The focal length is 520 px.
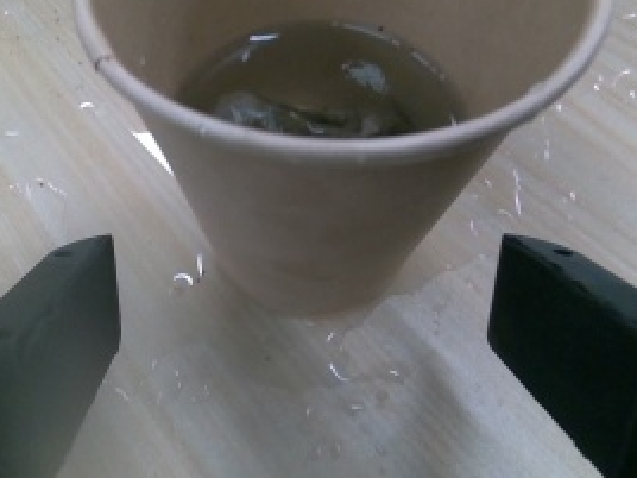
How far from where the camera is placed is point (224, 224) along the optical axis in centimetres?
8.7

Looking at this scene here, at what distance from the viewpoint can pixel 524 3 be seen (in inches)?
3.54

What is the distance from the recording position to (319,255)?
0.09m

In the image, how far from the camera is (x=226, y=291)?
0.14 meters

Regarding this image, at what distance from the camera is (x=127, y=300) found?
0.13 meters

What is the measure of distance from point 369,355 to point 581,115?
4.16 inches

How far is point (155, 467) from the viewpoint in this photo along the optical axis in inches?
4.51

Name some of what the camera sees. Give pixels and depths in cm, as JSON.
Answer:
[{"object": "cup", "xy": [336, 172], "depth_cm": 6.1}]

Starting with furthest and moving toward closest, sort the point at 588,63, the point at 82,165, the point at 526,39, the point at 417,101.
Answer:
the point at 82,165 → the point at 417,101 → the point at 526,39 → the point at 588,63

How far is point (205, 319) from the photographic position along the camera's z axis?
13.2cm

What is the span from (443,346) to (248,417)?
5.1 centimetres

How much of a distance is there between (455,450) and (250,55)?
101 mm

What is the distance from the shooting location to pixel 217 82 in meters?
0.11

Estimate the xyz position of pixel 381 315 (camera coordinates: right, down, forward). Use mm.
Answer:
(16, 19, 136)

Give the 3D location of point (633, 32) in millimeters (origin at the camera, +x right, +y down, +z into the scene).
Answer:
(108, -72, 191)

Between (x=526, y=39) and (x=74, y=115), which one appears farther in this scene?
(x=74, y=115)

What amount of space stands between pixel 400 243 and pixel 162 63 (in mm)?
58

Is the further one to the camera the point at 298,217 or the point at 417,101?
the point at 417,101
